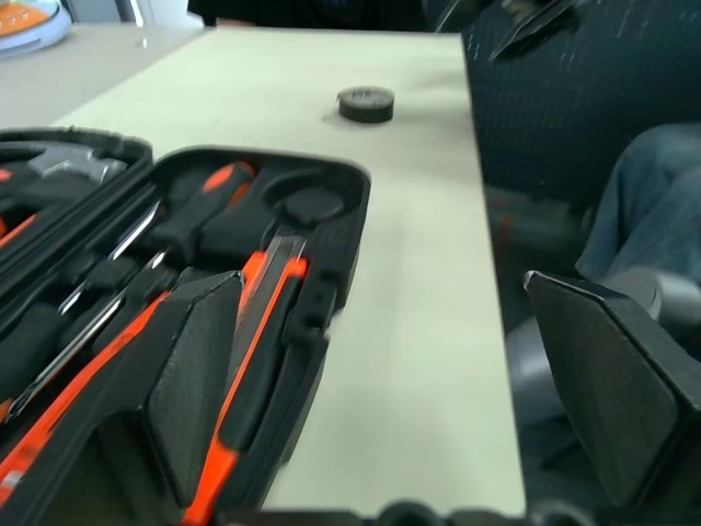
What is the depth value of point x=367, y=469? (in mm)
150
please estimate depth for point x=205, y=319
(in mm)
80
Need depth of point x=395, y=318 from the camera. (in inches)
8.1
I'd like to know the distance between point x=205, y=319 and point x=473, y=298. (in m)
0.163
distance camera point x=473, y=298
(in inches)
8.5
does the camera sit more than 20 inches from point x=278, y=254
No
